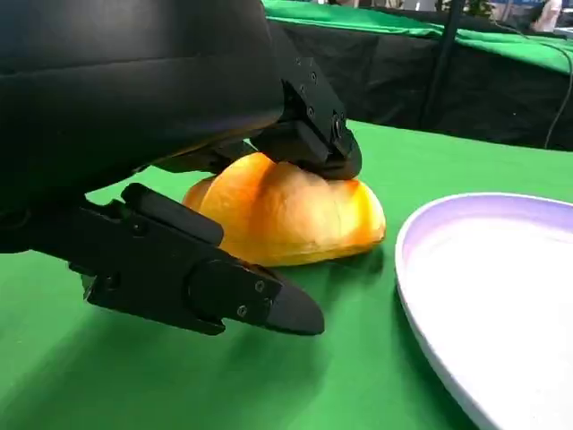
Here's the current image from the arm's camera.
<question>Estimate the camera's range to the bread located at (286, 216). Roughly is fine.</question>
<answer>14 cm</answer>
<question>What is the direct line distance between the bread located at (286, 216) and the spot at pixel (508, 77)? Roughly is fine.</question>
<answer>73 cm</answer>
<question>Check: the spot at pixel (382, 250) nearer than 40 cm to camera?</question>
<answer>Yes</answer>
